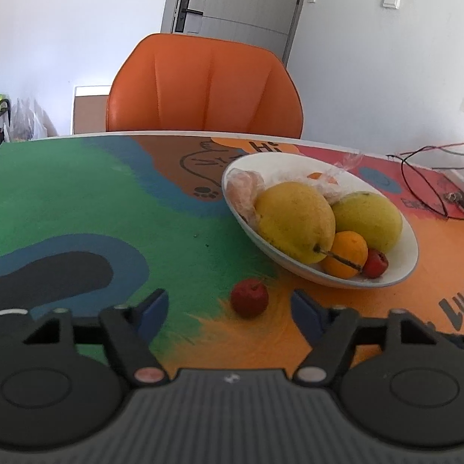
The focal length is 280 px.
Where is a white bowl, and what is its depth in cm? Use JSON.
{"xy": [396, 277], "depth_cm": 19.2}
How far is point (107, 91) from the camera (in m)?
1.434
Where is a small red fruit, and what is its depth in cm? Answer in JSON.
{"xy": [249, 296], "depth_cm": 17.7}
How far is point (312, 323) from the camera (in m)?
0.108
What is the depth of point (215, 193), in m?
0.299
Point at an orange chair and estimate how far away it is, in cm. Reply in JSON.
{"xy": [204, 87], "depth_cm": 63.1}
